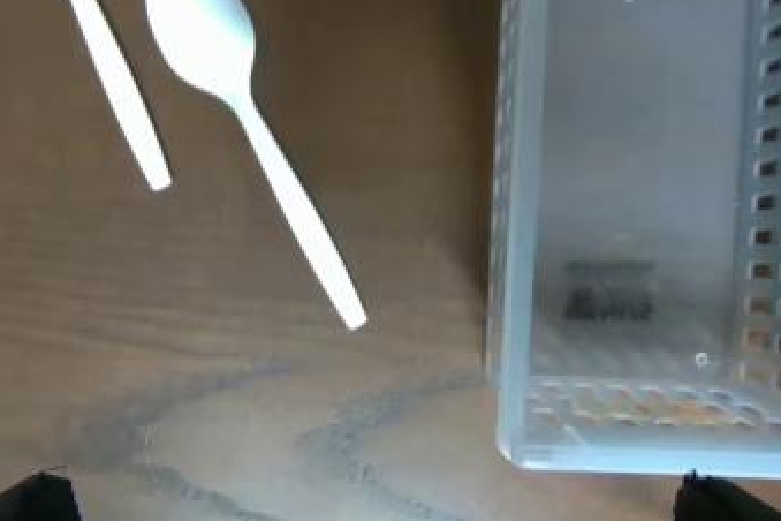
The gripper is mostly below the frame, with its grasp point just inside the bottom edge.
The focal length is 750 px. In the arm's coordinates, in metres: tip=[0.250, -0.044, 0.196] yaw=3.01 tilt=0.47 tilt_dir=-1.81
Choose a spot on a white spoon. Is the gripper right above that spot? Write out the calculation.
White spoon: at (196, 12)
Where the gripper would land: (337, 341)
Error right in the picture: about -0.058 m
Error up in the picture: about 0.131 m
Picture right, in the arm's axes = (cos(yaw), sin(yaw)) = (cos(3.01), sin(3.01)) = (-0.991, 0.131)
Picture up, in the arm's axes = (-sin(yaw), cos(yaw)) = (-0.131, -0.991)
Move = error right * picture right + error up * picture up = -0.058 * (-0.991, 0.131) + 0.131 * (-0.131, -0.991) = (0.040, -0.137) m
Target = tip + move = (0.250, -0.044) + (0.040, -0.137) = (0.290, -0.181) m
Distance to move = sqrt(0.040^2 + (-0.137)^2) = 0.143 m
Lined up (within 0.02 m)? 0.143 >= 0.02, so no
